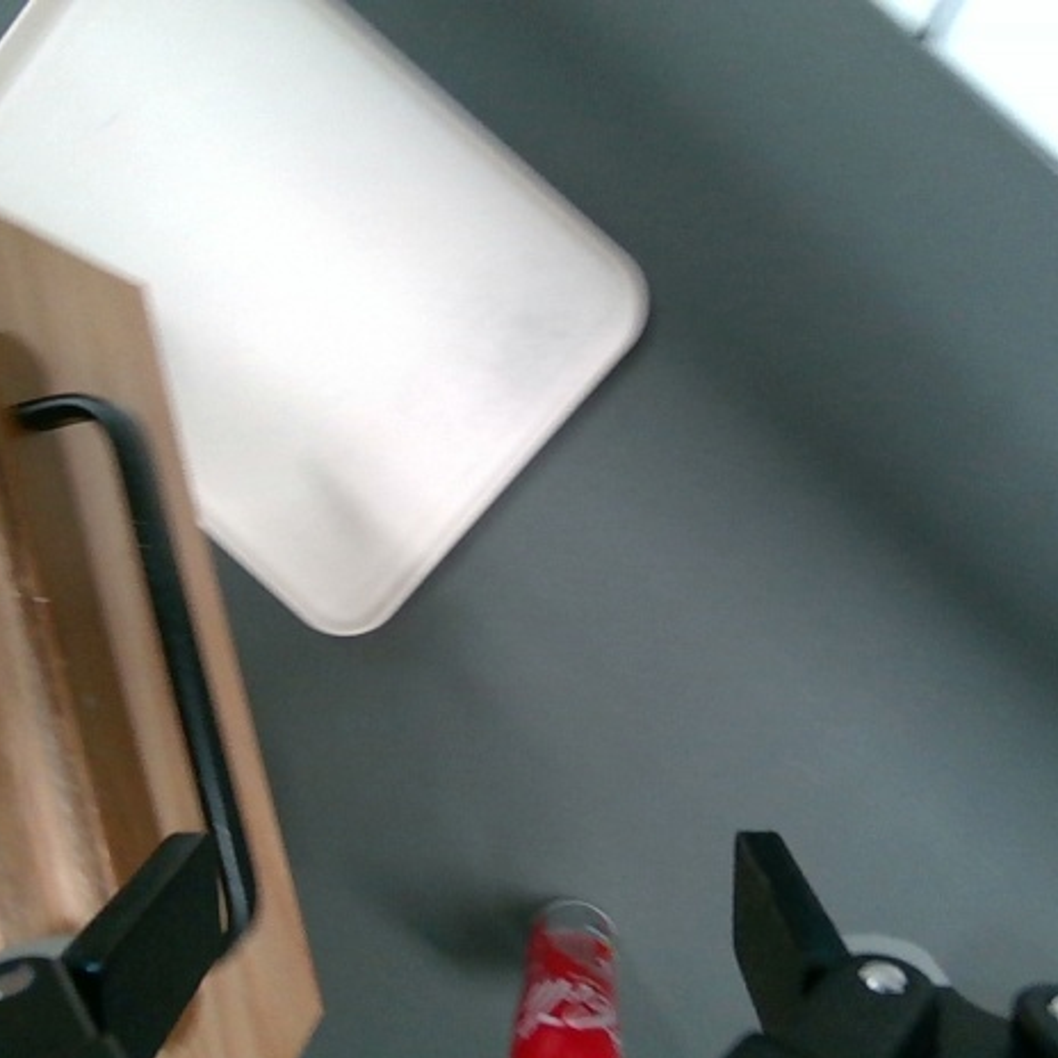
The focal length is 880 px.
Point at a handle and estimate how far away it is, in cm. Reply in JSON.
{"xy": [174, 628], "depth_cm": 20.0}
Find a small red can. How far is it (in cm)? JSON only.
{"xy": [562, 1029], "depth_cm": 40.1}
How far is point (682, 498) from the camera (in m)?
0.488
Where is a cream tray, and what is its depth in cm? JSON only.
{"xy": [308, 299], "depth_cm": 49.7}
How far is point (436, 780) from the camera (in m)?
0.516
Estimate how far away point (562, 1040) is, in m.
0.397
